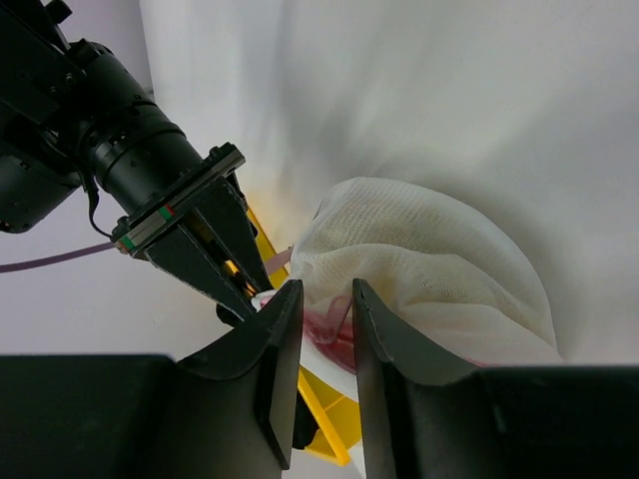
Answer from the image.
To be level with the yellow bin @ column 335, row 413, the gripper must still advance 5.5 centimeters.
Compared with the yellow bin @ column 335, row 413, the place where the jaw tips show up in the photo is higher.
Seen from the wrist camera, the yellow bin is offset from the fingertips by 1.2 centimeters right.
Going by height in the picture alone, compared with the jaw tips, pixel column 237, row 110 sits higher.
